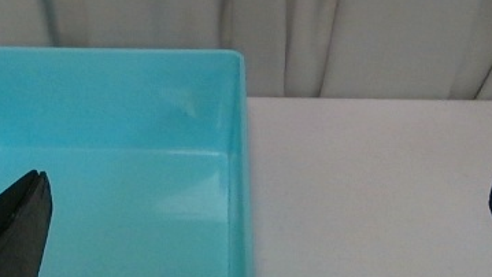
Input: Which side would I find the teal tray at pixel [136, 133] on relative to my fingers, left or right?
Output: Left
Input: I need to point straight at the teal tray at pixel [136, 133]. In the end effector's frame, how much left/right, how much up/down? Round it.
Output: Left by 8 cm and down by 22 cm
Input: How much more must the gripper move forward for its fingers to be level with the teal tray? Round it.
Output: ~30 cm
